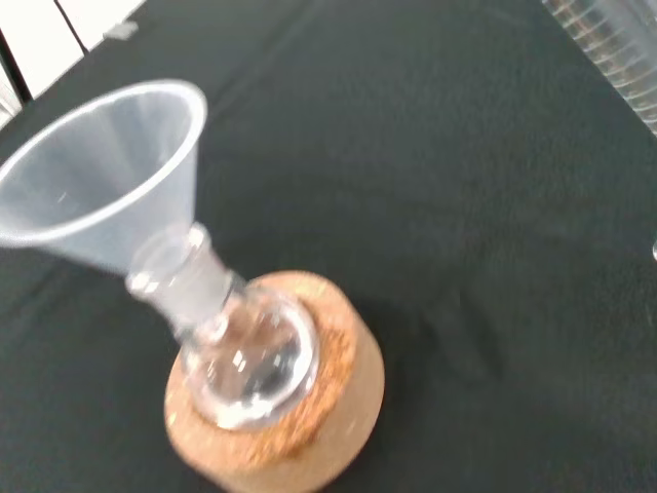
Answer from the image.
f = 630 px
Along the camera's viewing axis, the point at (279, 180) is 350 mm out.
The distance between the lens and the point at (200, 221) is 356 mm.
The distance between the lens and the point at (435, 299) is 256 mm.
The distance separating the point at (200, 221) and the point at (581, 399) is roughly 225 mm.
From where the picture was taken, the point at (581, 399) is about 207 mm away.
In the real scene, the point at (591, 324) and the point at (280, 280) are separated by 116 mm, point to point.
